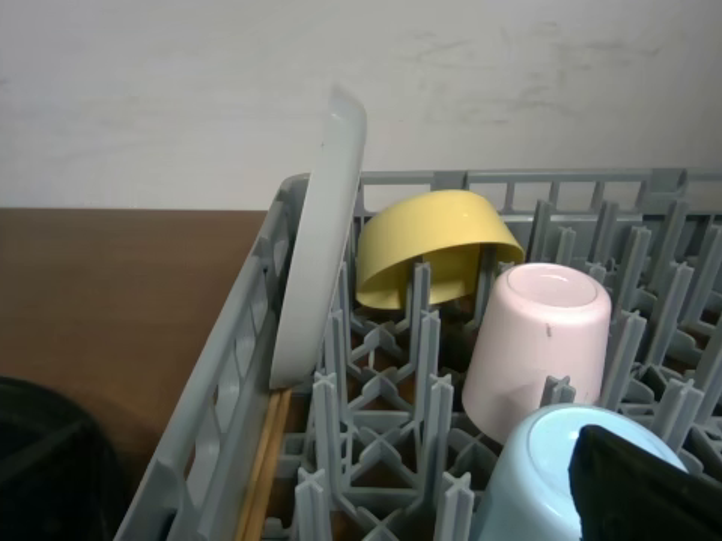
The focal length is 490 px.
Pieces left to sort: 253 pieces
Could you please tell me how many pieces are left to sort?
253 pieces

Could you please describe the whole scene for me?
A grey plastic rack with upright prongs sits on a brown surface in front of a pale wall. It holds a white plate leaning on its side, a tilted yellow bowl, upside-down pink and light blue cups, and some thin tan wooden sticks. Dark gripper parts show at the lower edges of the view.

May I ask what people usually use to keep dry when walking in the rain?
An umbrella

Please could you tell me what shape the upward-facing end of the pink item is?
Round

Depth estimate for the thin tan strip @ x=268, y=460, please.
282mm.

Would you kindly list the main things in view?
Rack, plate, bowl, two cups, thin sticks

Say whether the surface at x=30, y=83 is located less than 300mm from the camera that shot this.
No.

